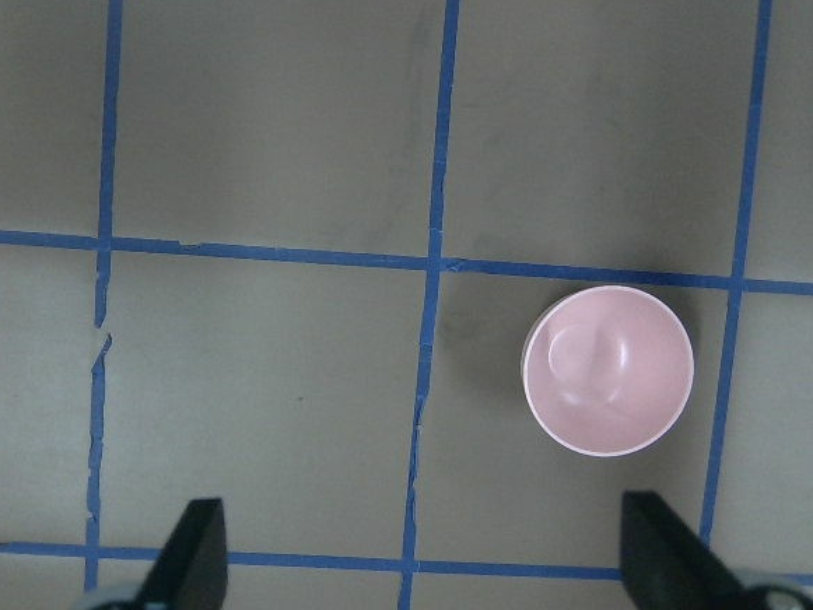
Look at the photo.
would the bowl at (609, 358) be more than 3 inches across

yes

Estimate the distance from the camera to the bowl at (609, 358). Give it in inches.

I'd say 19.5 inches.

